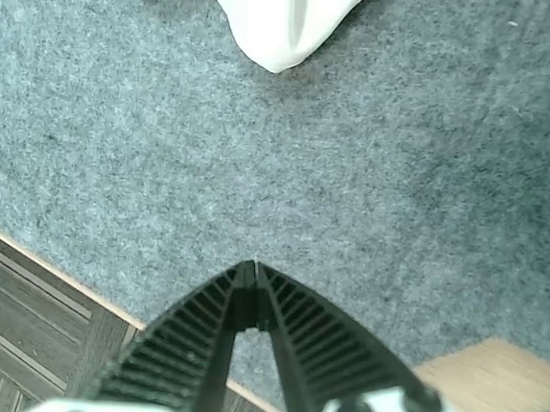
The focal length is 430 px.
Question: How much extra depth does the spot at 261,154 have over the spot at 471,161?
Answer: Close to 3.5 centimeters.

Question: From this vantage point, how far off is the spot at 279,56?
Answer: That's 19.7 centimeters.

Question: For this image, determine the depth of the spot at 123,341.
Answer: Looks like 114.6 centimeters.

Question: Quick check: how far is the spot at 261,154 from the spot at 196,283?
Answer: Roughly 8.4 centimeters in a straight line.

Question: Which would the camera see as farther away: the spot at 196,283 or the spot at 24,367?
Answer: It's the spot at 24,367.

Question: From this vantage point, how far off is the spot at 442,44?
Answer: Roughly 19.2 centimeters.

